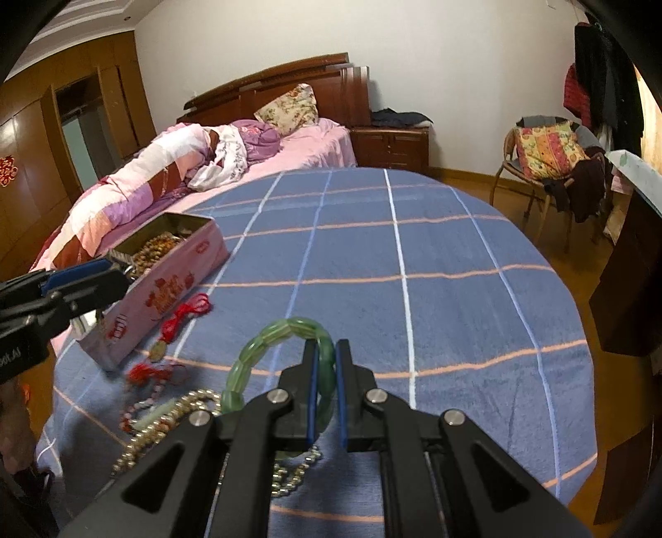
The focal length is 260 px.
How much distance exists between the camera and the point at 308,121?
1460 millimetres

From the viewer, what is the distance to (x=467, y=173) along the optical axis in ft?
5.586

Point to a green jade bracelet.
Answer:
(265, 344)

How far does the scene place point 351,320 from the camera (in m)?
0.186

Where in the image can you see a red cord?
[182,315]

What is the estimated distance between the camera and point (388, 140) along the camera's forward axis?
1448mm

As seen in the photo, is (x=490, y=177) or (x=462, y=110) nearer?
(x=462, y=110)

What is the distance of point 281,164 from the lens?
3.524 ft

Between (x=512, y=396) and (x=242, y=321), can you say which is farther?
(x=242, y=321)

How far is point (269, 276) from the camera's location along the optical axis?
24.0cm

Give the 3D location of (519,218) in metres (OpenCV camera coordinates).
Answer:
(1.264, -0.412, 1.233)

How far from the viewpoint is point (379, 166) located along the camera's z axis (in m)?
1.596

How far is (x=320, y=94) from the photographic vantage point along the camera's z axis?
58.54 inches

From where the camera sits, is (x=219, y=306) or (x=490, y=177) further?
(x=490, y=177)

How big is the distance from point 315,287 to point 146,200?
1.008 meters

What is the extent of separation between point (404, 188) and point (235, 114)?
7.098ft

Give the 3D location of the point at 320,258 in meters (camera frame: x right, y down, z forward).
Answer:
(-0.003, -0.024, 0.247)

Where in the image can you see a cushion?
[546, 153]

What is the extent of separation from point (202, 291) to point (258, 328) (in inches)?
3.52

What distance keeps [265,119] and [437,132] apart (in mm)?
1326
